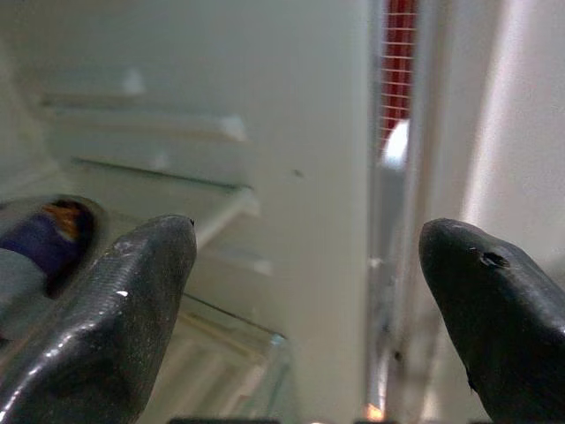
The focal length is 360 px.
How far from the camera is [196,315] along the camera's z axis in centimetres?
36.7

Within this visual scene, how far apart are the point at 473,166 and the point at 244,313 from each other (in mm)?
265

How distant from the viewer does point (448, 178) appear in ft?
0.564

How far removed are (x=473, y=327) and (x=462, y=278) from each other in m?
0.010

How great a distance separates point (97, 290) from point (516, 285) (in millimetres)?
74

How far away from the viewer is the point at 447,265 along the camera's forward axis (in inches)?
3.41

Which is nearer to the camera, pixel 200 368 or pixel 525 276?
pixel 525 276

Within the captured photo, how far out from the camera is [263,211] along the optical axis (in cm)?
26.1

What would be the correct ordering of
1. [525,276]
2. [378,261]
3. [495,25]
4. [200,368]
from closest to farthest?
[525,276]
[495,25]
[378,261]
[200,368]

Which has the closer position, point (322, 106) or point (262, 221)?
point (322, 106)

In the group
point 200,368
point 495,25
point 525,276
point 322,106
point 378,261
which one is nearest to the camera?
point 525,276

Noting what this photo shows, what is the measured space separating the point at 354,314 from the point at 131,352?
0.821 ft

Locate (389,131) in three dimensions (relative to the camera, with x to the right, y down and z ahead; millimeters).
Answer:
(53, -42, 187)

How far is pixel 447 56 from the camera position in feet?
0.477

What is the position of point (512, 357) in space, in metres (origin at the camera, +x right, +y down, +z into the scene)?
(0.040, 0.026, 0.064)

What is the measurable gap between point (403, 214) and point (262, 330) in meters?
0.209

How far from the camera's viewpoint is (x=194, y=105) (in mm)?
230

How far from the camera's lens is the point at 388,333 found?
28.7 centimetres

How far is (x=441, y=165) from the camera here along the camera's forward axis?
6.77 inches

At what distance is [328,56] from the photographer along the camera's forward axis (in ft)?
0.580

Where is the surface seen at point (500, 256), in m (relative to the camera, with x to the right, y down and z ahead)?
(0.042, 0.009, 0.071)

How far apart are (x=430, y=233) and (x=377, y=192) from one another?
0.400 ft

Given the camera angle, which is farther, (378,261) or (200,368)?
(200,368)
